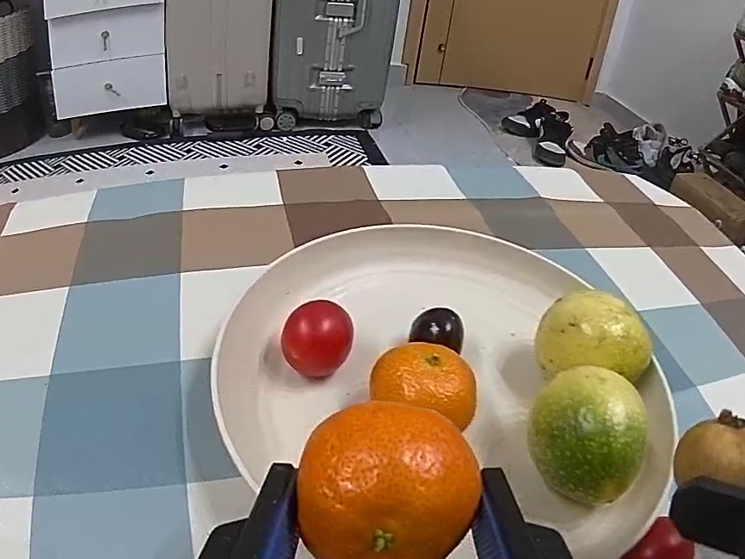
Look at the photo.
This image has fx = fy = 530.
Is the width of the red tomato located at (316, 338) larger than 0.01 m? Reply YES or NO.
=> YES
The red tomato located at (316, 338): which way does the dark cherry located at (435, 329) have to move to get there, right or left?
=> Left
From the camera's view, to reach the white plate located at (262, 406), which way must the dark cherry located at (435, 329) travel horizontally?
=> Left
